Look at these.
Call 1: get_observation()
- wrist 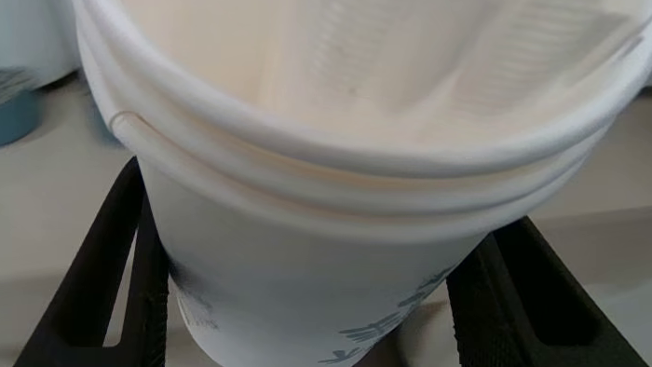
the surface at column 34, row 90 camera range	0.719 m.
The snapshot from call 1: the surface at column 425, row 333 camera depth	0.791 m.
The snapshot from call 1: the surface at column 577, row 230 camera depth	0.548 m.
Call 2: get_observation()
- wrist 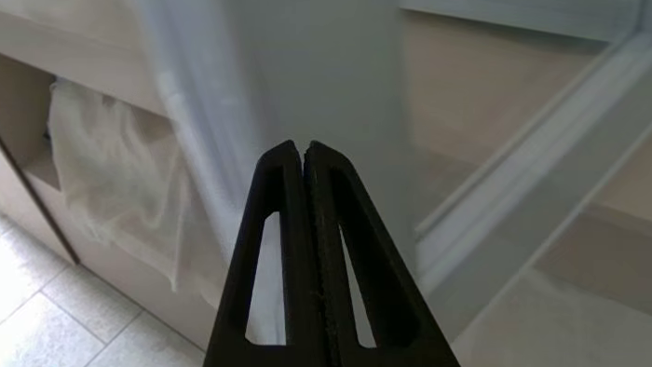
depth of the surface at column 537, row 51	0.533 m.
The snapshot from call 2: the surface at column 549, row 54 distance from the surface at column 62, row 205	1.183 m.
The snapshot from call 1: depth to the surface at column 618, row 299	0.775 m.
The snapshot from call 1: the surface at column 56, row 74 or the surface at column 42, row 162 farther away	The surface at column 56, row 74.
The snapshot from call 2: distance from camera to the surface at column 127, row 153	1.148 m.
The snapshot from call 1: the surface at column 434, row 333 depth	0.786 m.
